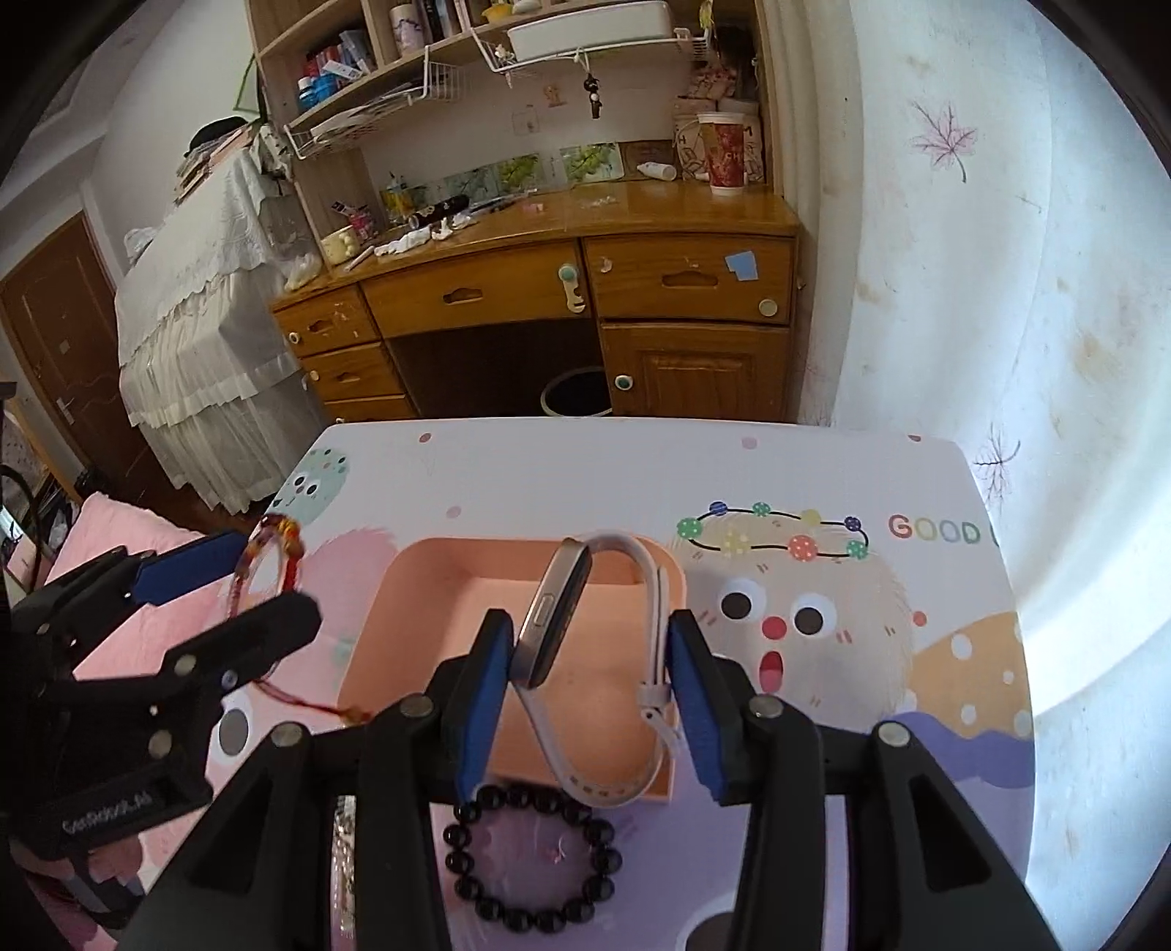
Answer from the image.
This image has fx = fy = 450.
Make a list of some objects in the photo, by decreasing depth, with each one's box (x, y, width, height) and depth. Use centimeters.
white lace cover: [138, 375, 188, 138]; 121.5 cm
trash can: [540, 367, 72, 50]; 119.5 cm
wooden desk: [273, 181, 528, 240]; 65.7 cm
red paper cup: [697, 113, 50, 82]; 56.1 cm
pink plastic tray: [339, 538, 347, 262]; 27.3 cm
black bead bracelet: [443, 785, 179, 149]; 15.9 cm

